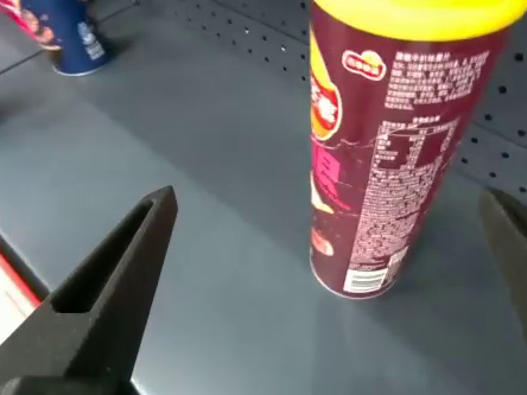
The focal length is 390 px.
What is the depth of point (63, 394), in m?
0.063
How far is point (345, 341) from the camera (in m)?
0.256
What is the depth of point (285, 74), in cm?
40.2
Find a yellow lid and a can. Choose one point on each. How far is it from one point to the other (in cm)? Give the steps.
Yellow lid: pixel (405, 19), depth ≈ 9.9 cm
Can: pixel (405, 52), depth ≈ 10.8 cm
Difference in the image plane ≈ 0.5 cm
Depth difference = 10.8 - 9.9 = 0.9 cm
Distance = sqrt(difference in the image plane^2 + depth difference^2) = sqrt(0.5^2 + 0.9^2) = 1.0 cm
